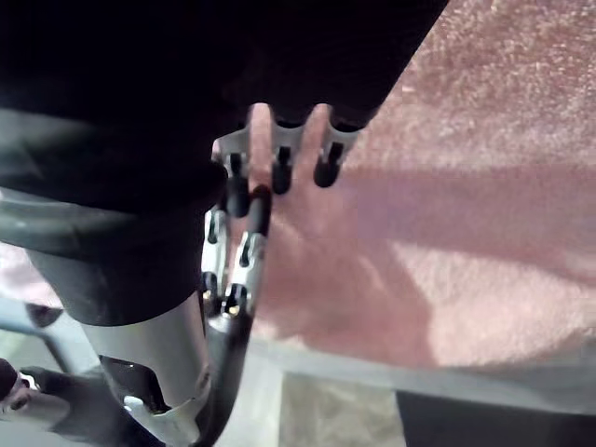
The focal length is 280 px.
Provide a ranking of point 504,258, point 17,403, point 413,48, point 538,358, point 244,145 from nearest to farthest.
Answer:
point 413,48 → point 244,145 → point 17,403 → point 504,258 → point 538,358

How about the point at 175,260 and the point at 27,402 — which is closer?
the point at 175,260

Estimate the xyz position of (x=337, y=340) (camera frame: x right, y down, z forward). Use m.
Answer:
(0.056, 0.124, 0.330)

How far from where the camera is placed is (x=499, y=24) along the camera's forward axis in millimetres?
141

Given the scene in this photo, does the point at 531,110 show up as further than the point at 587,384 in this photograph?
No

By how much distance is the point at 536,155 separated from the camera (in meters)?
0.181

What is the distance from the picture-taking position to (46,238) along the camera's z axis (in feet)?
0.162

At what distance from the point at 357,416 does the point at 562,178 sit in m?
0.338

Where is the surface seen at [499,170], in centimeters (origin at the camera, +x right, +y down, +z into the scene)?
(14.4, -4.4, 19.1)

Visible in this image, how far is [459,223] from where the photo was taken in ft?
0.727

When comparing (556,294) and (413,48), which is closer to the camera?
(413,48)

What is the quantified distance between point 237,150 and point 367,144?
0.096 m

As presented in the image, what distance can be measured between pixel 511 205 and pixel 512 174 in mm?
28

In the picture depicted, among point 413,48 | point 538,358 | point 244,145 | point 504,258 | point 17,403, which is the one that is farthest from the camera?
point 538,358

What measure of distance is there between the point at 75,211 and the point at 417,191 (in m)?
0.208

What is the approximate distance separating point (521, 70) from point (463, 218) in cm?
10.3

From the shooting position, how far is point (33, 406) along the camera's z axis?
0.553 ft

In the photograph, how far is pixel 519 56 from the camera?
0.149m

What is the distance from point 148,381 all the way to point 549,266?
0.311 m

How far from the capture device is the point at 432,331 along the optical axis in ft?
1.009

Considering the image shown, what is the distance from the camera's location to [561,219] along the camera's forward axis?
0.210 metres

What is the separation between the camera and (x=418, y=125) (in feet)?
0.580

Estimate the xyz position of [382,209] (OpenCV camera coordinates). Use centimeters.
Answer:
(7.3, -2.0, 22.0)
